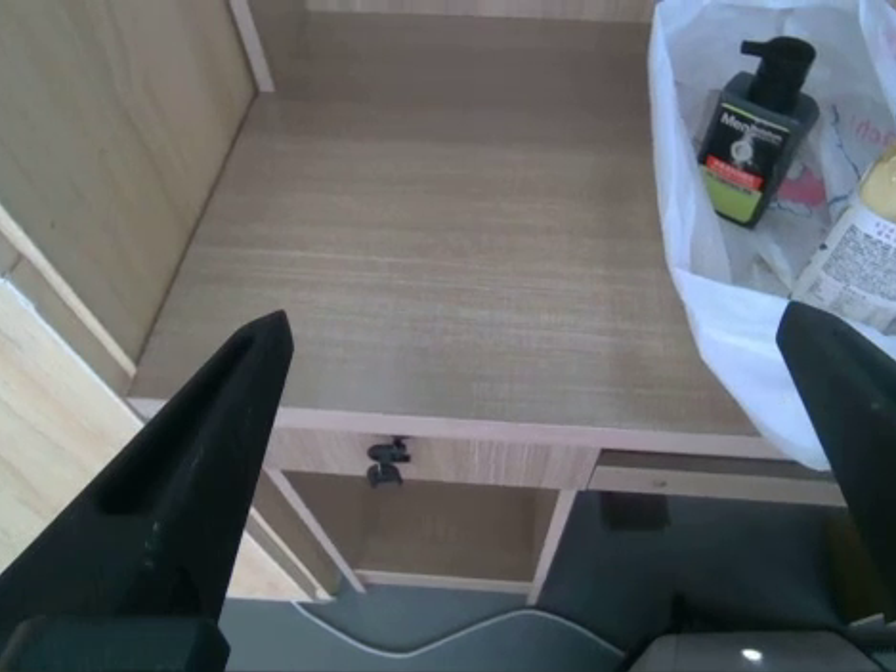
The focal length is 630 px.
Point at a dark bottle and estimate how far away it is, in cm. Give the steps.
Pixel: (765, 115)
Edges: (715, 109), (799, 144)
Size in the image = √((799 - 715)² + (144 - 109)²) = 91 px
Real size ≈ 6.0 cm
Distance = focal length × real size / size in the image = 630 × 6.0 / 91 = 41.5 cm
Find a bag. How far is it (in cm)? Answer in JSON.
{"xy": [879, 79], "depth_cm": 44.1}
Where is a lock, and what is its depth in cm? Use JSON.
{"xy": [386, 455], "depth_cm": 42.8}
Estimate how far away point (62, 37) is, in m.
0.327
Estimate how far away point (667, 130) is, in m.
0.381
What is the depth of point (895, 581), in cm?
9.3
